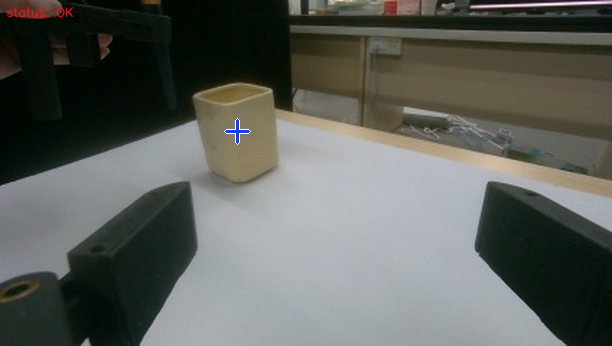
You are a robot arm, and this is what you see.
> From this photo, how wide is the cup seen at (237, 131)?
Close to 9.7 centimeters.
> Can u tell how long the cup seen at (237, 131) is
It comes to about 13.8 centimeters.
